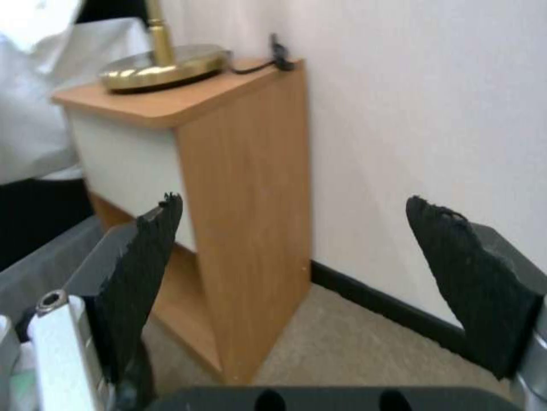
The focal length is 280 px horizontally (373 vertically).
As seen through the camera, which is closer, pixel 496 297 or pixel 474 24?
pixel 496 297

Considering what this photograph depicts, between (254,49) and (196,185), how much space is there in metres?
0.341

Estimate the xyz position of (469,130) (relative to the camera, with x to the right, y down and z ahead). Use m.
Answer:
(0.313, -0.092, 0.442)

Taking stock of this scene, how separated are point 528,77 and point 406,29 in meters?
0.170

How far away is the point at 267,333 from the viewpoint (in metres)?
0.623

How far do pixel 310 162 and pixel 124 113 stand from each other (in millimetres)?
402

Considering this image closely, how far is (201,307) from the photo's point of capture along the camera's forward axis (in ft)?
2.157

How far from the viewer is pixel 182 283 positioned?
0.719 meters

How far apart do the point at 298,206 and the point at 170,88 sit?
0.326 m

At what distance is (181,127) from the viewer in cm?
36.6

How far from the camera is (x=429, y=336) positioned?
620 mm

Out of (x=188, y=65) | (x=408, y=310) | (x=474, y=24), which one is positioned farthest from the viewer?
(x=408, y=310)

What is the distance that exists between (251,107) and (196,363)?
44.8 centimetres

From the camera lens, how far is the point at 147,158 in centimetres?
41.9

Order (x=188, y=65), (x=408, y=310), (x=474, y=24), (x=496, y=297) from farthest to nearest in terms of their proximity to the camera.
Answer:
(x=408, y=310) → (x=188, y=65) → (x=474, y=24) → (x=496, y=297)

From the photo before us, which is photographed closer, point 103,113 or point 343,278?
point 103,113

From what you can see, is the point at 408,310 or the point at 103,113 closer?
the point at 103,113

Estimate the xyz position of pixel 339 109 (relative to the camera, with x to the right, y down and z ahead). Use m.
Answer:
(0.133, -0.148, 0.563)

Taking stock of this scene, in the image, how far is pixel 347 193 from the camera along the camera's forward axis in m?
0.625

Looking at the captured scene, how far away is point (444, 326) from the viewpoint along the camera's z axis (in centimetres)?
59.2

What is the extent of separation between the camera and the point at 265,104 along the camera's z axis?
0.495 metres

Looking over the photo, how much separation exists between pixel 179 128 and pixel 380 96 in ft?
1.166

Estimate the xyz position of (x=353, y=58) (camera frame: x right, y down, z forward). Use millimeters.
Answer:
(147, -205, 510)
